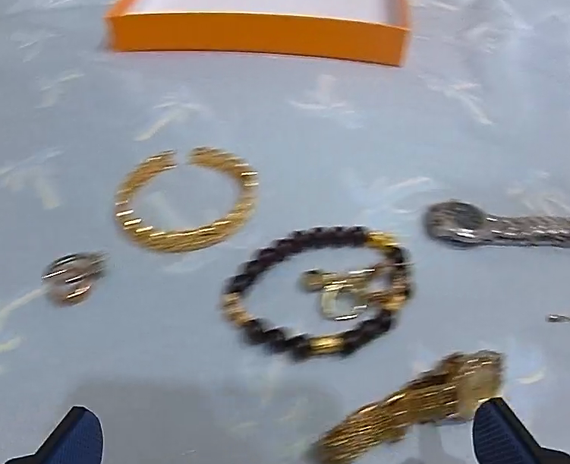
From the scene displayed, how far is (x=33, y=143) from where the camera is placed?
22.9 centimetres

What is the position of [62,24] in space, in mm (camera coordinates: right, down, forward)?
(-185, -178, 334)

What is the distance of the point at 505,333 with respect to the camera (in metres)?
0.159

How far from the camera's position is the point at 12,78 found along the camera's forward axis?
28.1 centimetres

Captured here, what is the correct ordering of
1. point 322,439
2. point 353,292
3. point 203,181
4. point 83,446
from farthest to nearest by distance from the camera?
point 203,181 → point 353,292 → point 322,439 → point 83,446

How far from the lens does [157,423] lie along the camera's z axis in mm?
134

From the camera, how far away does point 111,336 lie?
15.4cm

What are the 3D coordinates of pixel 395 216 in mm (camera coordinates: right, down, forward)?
(48, -7, 198)

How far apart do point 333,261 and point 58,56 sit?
260 mm

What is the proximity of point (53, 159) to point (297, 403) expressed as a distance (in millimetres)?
175

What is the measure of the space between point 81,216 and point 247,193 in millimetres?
75

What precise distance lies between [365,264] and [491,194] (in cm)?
8.3

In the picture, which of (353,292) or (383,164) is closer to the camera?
(353,292)

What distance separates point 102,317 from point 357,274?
96mm

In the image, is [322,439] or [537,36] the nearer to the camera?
[322,439]

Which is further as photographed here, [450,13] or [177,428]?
[450,13]

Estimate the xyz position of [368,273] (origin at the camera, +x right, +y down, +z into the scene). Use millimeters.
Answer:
(31, 15, 172)

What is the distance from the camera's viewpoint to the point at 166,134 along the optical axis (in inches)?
9.20

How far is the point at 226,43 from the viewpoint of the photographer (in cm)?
29.4

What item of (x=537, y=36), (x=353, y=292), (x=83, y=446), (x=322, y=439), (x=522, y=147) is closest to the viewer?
(x=83, y=446)

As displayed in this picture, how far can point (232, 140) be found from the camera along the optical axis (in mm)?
230

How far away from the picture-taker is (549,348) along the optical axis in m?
0.155

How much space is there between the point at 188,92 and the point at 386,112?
0.114 meters
